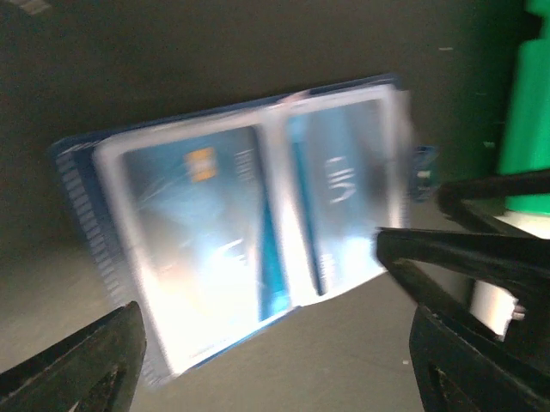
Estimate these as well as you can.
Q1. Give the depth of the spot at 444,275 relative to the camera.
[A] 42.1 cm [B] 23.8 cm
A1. B

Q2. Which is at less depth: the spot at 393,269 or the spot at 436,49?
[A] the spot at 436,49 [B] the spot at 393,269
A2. B

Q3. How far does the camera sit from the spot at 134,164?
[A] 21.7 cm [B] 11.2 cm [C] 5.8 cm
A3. B

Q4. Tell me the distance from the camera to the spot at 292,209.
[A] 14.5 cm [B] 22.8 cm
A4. A

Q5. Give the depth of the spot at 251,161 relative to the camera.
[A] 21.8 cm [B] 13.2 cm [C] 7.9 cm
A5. B

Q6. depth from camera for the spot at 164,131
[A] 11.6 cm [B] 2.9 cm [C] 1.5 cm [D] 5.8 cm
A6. A

